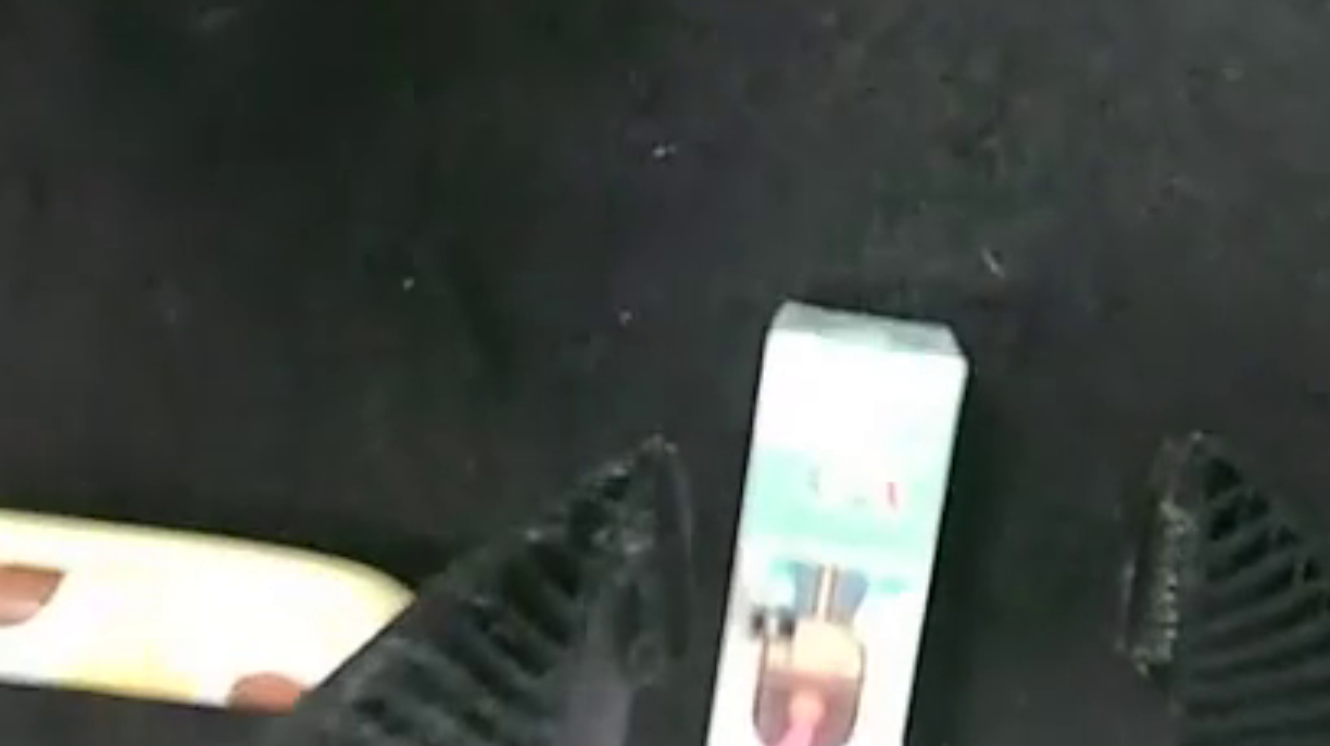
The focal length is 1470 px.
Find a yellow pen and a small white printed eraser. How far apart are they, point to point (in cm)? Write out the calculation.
Yellow pen: at (102, 601), depth ≈ 14.1 cm
Small white printed eraser: at (823, 649), depth ≈ 13.4 cm
Gap across the image ≈ 6.9 cm
Depth gap = 14.1 - 13.4 = 0.7 cm
Straight-line distance = √(gap across the image² + depth gap²) = √(6.9² + 0.7²) = 6.9 cm
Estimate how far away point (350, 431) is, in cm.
14.4
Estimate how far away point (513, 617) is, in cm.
11.1
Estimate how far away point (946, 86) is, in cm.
13.7
